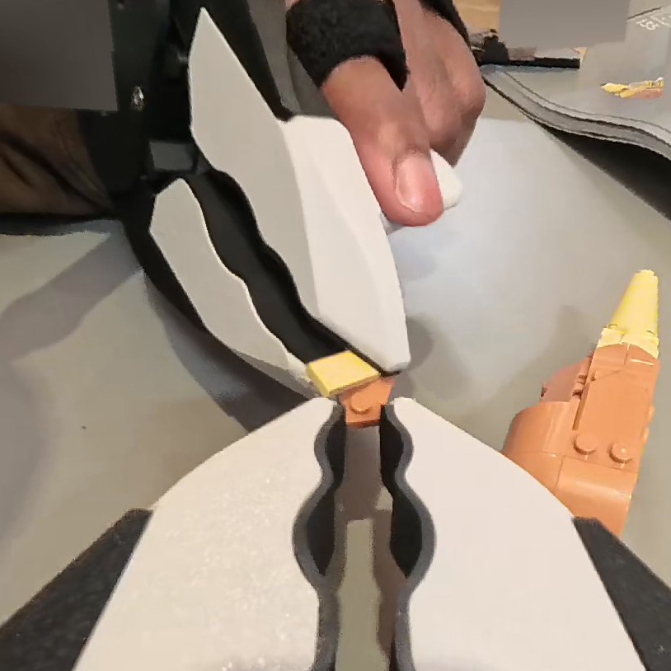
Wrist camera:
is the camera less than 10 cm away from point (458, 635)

yep

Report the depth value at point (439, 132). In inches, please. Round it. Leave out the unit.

8

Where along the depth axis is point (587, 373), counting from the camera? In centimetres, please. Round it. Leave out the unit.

17

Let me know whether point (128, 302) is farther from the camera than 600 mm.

nope

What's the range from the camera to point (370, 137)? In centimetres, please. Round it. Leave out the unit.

16

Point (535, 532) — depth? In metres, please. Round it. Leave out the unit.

0.09

